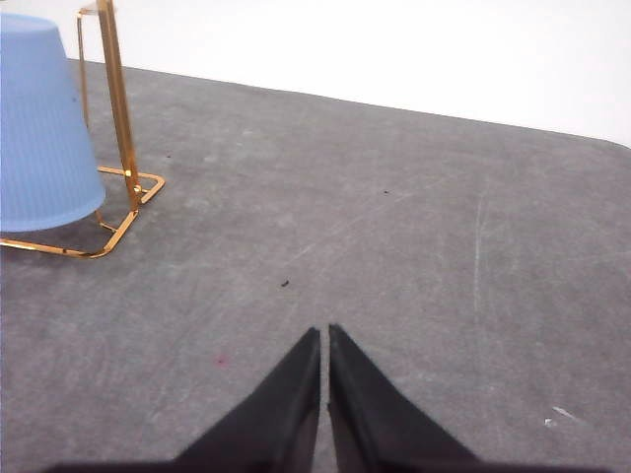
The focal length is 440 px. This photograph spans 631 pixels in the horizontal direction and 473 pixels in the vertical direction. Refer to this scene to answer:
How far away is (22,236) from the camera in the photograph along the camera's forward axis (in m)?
0.323

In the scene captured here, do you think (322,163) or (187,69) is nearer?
(322,163)

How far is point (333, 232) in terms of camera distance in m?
0.377

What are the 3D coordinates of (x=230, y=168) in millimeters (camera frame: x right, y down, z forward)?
(-95, -67, 451)

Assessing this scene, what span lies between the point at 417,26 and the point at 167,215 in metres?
0.462

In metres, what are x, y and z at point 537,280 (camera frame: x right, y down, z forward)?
(0.168, 0.036, 0.353)

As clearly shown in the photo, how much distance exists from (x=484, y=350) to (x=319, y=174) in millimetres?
250

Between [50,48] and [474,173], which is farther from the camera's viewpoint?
[474,173]

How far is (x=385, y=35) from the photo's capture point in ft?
2.103

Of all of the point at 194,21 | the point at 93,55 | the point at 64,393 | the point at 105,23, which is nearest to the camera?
the point at 64,393

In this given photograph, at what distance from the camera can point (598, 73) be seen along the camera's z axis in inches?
24.46

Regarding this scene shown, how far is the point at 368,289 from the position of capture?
0.320 meters

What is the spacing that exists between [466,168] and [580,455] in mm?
354

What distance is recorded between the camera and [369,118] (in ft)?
2.079

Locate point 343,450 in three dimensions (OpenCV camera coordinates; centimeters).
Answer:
(0.4, 4.3, 9.0)

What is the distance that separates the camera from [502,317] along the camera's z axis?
0.311m

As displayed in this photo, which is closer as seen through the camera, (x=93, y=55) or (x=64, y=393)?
(x=64, y=393)

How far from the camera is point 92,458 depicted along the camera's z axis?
200 mm

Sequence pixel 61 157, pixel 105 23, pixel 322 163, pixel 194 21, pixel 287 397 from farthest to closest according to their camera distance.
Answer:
pixel 194 21
pixel 322 163
pixel 105 23
pixel 61 157
pixel 287 397

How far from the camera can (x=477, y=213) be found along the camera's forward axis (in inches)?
17.11

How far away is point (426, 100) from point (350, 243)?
401 mm

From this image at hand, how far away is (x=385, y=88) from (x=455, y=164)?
212 mm

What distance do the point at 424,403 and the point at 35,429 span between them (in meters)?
0.193
